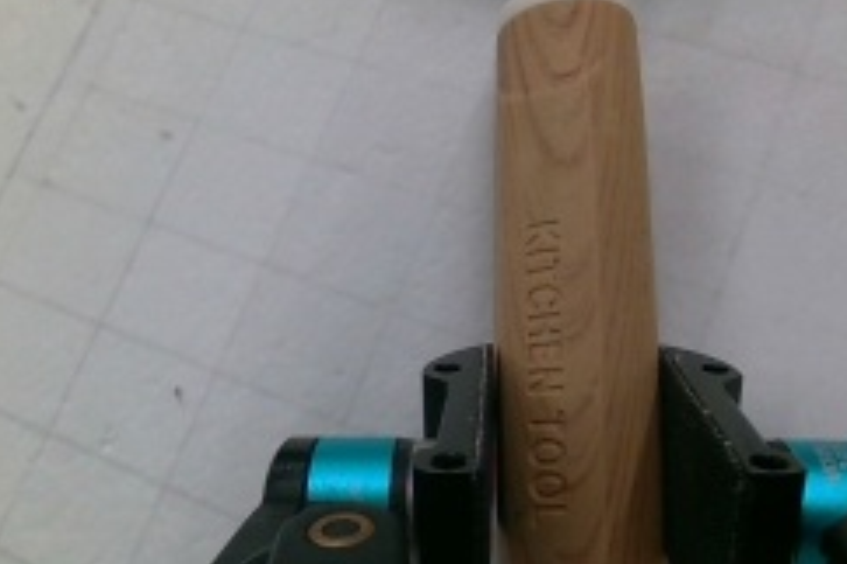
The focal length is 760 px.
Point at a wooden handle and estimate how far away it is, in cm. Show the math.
Location: (572, 218)
Opposite edges: (503, 389), (657, 383)
Size in the image = √((657 − 503)² + (389 − 383)²) = 154 px
Actual size ≈ 1.8 cm
Distance = focal length × actual size ÷ size in the image = 760 × 1.8 ÷ 154 = 8.9 cm
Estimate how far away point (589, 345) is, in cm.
8.9
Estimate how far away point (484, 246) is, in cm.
12.4
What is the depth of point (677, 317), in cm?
11.8
